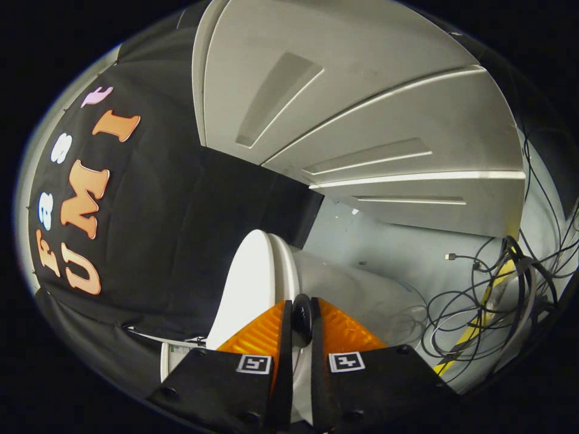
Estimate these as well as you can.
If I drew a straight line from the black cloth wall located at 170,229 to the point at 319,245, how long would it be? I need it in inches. Around 30.3 inches.
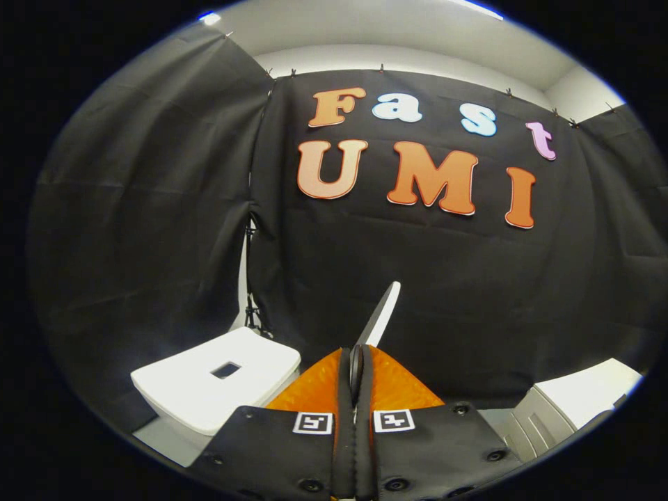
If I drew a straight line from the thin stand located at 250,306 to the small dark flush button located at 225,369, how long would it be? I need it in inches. Around 43.2 inches.
